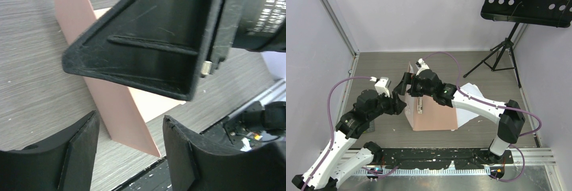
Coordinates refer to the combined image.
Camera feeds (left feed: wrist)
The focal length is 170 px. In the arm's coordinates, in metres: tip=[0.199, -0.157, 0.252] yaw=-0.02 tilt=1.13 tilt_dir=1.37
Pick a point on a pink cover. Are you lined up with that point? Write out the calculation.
Pink cover: pixel (121, 107)
Going straight down, the gripper lands at: (131, 116)
Gap right in the picture ≈ 0.026 m, after correcting for the viewing angle (in raw pixels, the point is left of the landing spot)
Gap up in the picture ≈ 0.026 m
Picture right, in the arm's axes = (cos(yaw), sin(yaw)) = (cos(-0.02), sin(-0.02)) = (1.000, -0.020)
Picture up, in the arm's axes = (-sin(yaw), cos(yaw)) = (0.020, 1.000)
Move = gap right · picture right + gap up · picture up = 0.026 · (1.000, -0.020) + 0.026 · (0.020, 1.000) = (0.027, 0.025) m
Target = tip + move = (0.199, -0.157) + (0.027, 0.025) = (0.226, -0.132) m
Length of the move = √(0.027² + 0.025²) = 0.037 m
Lined up (within 0.02 m)? 0.037 ≥ 0.02, so no
